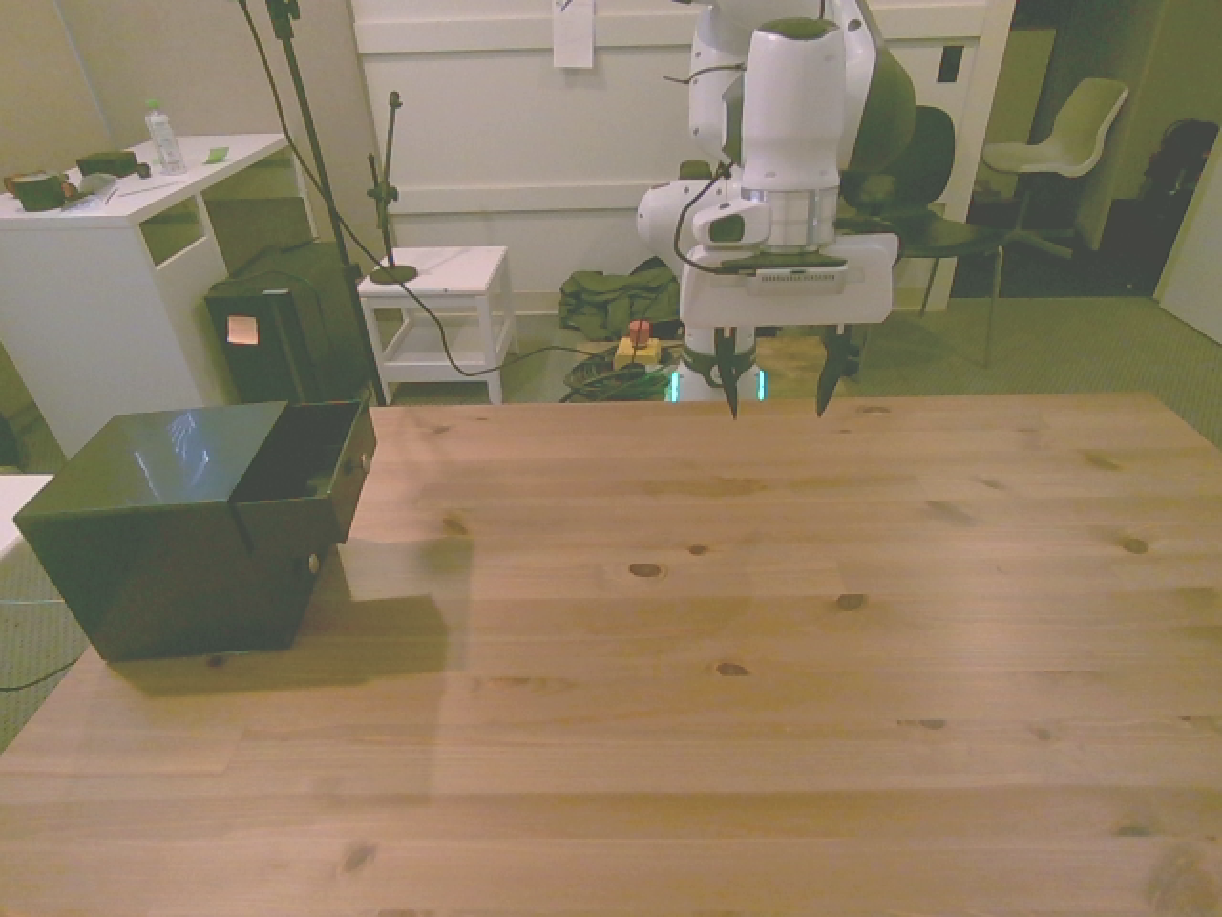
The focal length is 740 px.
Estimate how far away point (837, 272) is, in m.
0.680
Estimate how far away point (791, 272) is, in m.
0.683
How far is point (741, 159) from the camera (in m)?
0.682
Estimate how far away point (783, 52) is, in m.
0.588
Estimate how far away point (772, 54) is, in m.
0.593
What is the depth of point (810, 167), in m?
0.620
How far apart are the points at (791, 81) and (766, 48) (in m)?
0.035
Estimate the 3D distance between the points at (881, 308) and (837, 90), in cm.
19.4
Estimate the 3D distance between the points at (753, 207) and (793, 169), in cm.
4.5
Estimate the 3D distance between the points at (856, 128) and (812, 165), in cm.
10.0
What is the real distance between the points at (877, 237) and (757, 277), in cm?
11.3
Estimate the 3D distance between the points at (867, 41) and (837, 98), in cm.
17.2
